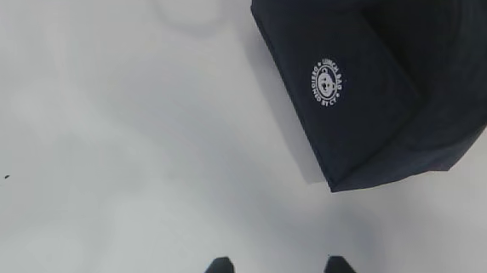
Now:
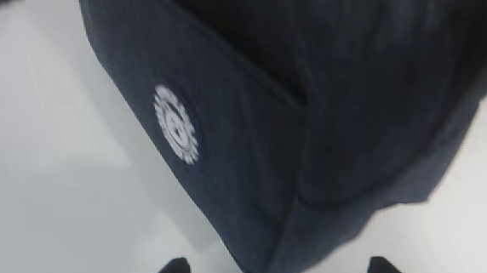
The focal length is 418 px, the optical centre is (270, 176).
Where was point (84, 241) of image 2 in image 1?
[245, 185]
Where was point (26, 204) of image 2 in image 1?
[209, 158]
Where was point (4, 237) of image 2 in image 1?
[196, 177]
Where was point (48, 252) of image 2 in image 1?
[223, 190]
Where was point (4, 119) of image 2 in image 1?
[194, 100]
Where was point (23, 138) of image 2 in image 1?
[206, 114]
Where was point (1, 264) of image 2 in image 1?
[194, 194]
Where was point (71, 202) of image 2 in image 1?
[237, 160]
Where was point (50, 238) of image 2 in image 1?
[224, 181]
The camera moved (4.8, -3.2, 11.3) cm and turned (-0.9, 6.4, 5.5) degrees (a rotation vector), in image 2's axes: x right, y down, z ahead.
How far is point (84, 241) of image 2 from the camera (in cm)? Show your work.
Match in image 1: (245, 185)
Lens distortion: small
With the camera's turn undone = (245, 185) rotated by (0.9, -6.4, -5.5) degrees = (198, 183)
Parallax in x = 198 - 84 = 114 px
Pixels from centre = 198 - 270 = -72 px
Depth = (focal length · move right - pixels from centre · move ahead) / parallax = (418 · 4.8 - (-72) · 11.3) / 114 = (2006.4 - (-813.6)) / 114 = 2820 / 114 = 24.7 cm
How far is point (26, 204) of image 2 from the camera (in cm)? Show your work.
Match in image 1: (209, 158)
Lens distortion: small
With the camera's turn undone = (209, 158) rotated by (0.9, -6.4, -5.5) degrees = (159, 159)
Parallax in x = 159 - 26 = 133 px
Pixels from centre = 159 - 270 = -111 px
Depth = (focal length · move right - pixels from centre · move ahead) / parallax = (418 · 4.8 - (-111) · 11.3) / 133 = (2006.4 - (-1254.3)) / 133 = 3260.7 / 133 = 24.5 cm
